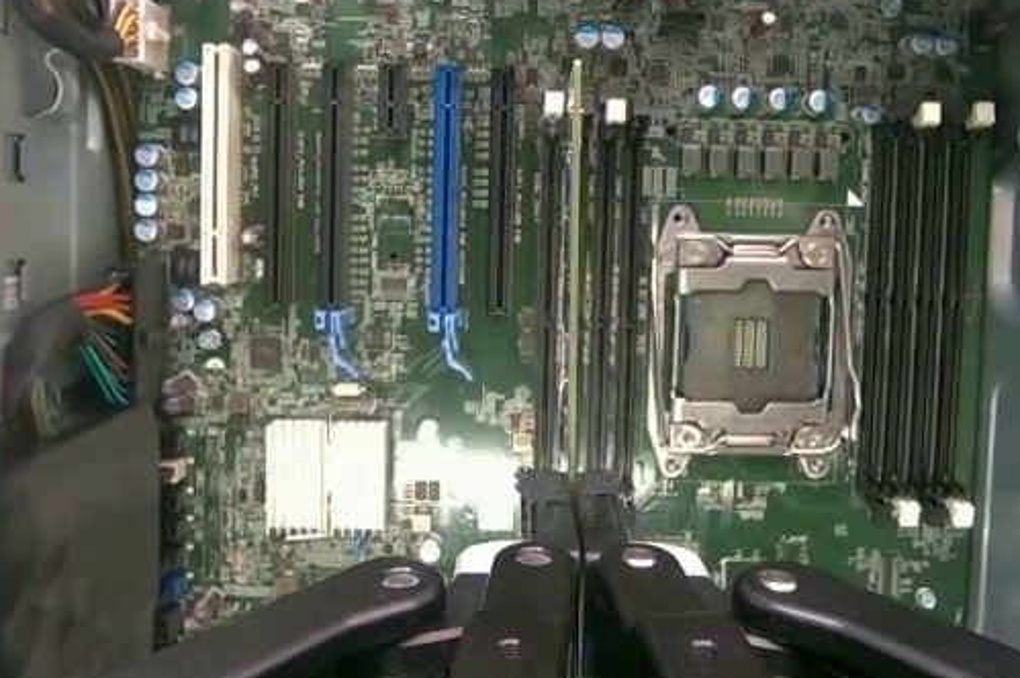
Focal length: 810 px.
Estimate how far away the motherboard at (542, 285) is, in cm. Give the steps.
Real size ≈ 30.7 cm
Edge pixels: (173, 294), (982, 276)
Size in pixels = √((982 − 173)² + (294 − 276)²) = 809 px
Depth = focal length × real size / size in pixels = 810 × 30.7 / 809 = 30.7 cm
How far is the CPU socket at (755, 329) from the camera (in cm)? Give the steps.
Real size ≈ 8.3 cm
Edge pixels: (755, 235), (755, 454)
Size in pixels = 454 − 235 = 219 px
Depth = focal length × real size / size in pixels = 810 × 8.3 / 219 = 30.7 cm
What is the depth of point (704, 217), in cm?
30.6
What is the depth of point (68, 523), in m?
0.226
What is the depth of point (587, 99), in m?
0.287
